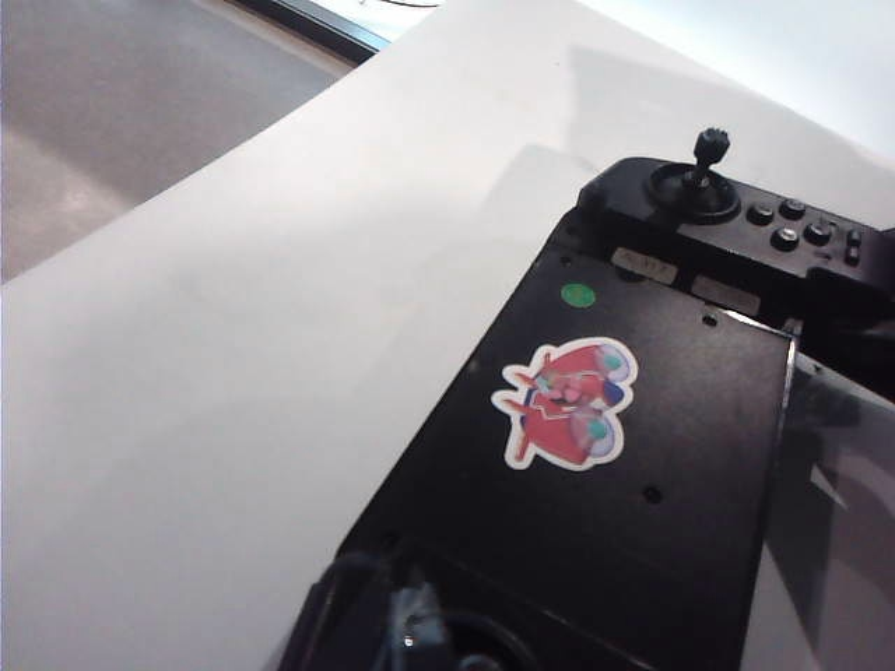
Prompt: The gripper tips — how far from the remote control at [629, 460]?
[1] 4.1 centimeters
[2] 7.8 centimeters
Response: 2

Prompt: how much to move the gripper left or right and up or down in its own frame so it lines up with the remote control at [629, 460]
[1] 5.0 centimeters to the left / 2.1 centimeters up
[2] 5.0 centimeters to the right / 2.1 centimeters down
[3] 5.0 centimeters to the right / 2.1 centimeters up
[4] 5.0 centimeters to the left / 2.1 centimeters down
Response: 2

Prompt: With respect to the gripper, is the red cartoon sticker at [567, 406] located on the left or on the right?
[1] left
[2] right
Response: 2

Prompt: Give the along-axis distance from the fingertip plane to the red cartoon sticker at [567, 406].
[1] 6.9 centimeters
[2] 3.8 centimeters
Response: 1

